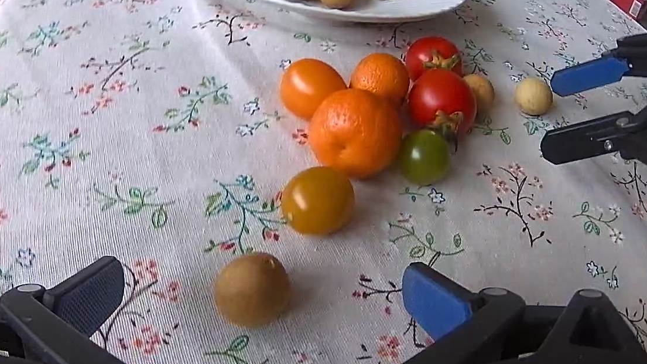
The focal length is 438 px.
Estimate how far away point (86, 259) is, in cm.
16.7
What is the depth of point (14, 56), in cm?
26.7
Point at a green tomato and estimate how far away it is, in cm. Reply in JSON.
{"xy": [423, 155], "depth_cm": 19.0}
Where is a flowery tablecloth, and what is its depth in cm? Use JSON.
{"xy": [72, 124], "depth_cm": 22.2}
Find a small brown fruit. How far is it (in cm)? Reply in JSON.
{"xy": [253, 289], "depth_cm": 14.2}
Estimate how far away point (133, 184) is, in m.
0.20
